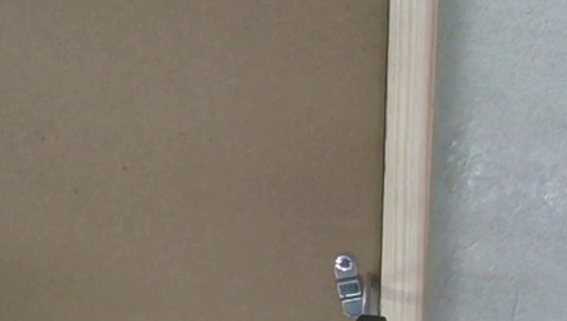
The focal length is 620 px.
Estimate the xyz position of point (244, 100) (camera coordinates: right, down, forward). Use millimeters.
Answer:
(-12, -19, 216)

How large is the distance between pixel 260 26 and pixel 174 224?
0.241 feet

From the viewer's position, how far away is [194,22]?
218mm

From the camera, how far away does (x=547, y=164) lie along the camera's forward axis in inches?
8.08

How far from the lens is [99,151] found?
0.744 ft

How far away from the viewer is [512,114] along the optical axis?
0.207 m

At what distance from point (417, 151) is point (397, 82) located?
0.076 feet

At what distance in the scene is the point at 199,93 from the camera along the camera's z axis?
0.719 feet

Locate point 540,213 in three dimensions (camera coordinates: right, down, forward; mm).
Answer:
(90, 18, 207)

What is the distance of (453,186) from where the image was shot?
21.2 centimetres

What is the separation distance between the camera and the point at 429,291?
0.716ft

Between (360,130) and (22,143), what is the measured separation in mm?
117

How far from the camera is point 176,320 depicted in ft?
0.740

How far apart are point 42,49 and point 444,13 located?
0.135 meters

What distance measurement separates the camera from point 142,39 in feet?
0.727

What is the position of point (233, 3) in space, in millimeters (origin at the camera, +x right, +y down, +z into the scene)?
(-15, -50, 215)

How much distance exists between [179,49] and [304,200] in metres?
0.065

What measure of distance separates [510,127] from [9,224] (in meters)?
0.179
